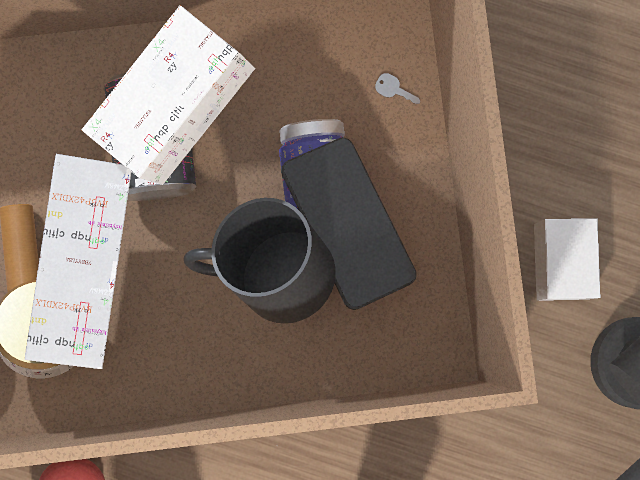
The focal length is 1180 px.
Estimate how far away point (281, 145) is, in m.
1.13
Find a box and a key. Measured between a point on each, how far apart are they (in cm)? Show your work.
Box: at (567, 259), depth ≈ 108.0 cm
Key: at (393, 88), depth ≈ 113.4 cm
Offset in the image plane ≈ 22.7 cm
Depth offset = 113.4 - 108.0 = 5.4 cm
Distance = sqrt(offset in the image plane^2 + depth offset^2) = sqrt(22.7^2 + 5.4^2) = 23.3 cm
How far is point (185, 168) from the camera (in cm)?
106.8
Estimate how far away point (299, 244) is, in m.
1.04
